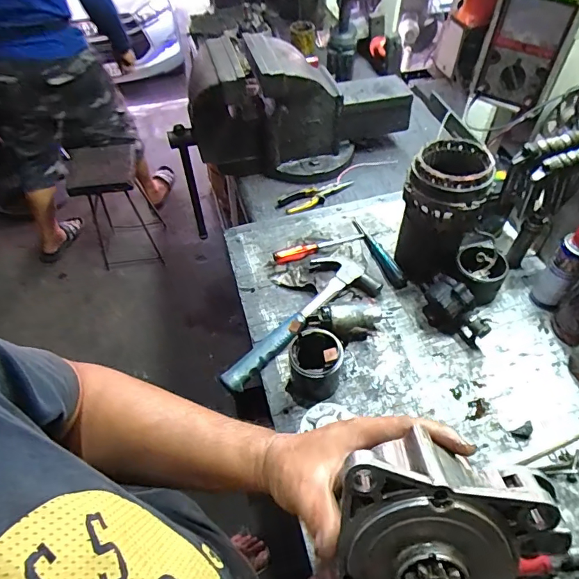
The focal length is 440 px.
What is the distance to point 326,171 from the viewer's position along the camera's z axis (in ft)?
3.429

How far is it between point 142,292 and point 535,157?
1.603 metres

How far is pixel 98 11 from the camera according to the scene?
5.550 ft

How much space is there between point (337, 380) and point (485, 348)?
26.0cm

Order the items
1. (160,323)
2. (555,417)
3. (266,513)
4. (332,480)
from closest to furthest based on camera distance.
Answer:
1. (332,480)
2. (555,417)
3. (266,513)
4. (160,323)

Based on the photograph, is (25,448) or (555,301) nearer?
(25,448)

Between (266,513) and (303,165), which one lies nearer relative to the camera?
(303,165)

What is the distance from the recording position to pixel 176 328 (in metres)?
1.836

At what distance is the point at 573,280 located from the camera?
2.319 ft

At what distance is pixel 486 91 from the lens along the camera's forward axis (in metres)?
0.763

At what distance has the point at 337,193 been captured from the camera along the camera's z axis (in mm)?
1043

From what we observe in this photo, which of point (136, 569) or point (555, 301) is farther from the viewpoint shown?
point (555, 301)

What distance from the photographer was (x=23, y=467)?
0.238 meters

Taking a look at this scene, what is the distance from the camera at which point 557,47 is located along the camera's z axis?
0.668 metres

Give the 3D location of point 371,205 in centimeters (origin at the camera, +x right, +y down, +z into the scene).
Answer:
(18.4, -18.8, 98.3)

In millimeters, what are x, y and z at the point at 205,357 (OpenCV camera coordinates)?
(-339, 274, 1781)

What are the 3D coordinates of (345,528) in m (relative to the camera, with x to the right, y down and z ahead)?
(0.034, 0.147, 0.269)

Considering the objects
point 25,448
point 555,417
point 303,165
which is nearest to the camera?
point 25,448

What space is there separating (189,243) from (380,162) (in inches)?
42.39

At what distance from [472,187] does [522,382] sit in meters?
0.317

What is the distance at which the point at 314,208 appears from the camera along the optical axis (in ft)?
3.228

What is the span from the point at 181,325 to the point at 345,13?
1.267m

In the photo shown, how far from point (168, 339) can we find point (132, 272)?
347mm
